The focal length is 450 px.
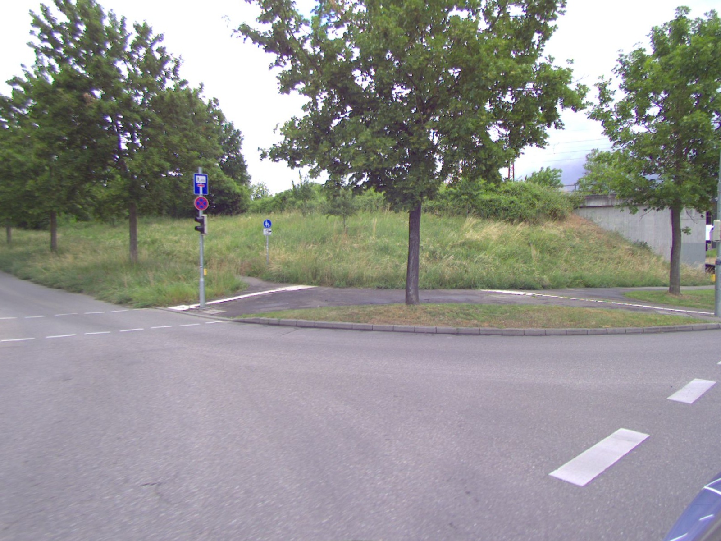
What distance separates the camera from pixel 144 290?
50.0 feet

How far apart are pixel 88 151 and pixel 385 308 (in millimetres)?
14774

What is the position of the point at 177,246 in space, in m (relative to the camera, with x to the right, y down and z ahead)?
(-11.65, -1.49, 28.44)

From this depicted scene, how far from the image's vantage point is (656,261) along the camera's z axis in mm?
25242

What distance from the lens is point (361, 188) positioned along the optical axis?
1090 cm

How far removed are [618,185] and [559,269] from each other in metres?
4.65

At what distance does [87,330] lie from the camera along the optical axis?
33.2 ft

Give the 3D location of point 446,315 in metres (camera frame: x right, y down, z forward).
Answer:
(2.21, 1.11, 11.53)

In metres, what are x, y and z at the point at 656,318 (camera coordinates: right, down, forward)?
(7.50, 1.18, 11.38)

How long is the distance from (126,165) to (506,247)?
58.8 feet

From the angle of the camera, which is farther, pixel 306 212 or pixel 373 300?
pixel 306 212

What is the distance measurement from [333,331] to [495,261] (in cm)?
1364

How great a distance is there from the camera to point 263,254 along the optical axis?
2241 centimetres

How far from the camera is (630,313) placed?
1195cm

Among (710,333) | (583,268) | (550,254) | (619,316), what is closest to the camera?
(710,333)

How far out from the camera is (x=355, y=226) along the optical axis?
29311mm

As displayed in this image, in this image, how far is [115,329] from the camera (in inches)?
415

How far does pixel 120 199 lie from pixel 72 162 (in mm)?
2294

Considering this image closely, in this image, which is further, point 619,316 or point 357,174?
point 619,316

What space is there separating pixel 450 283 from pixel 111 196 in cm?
1436

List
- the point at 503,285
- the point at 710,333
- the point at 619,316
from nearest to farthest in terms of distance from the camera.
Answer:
1. the point at 710,333
2. the point at 619,316
3. the point at 503,285

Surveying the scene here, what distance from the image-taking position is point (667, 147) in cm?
1944
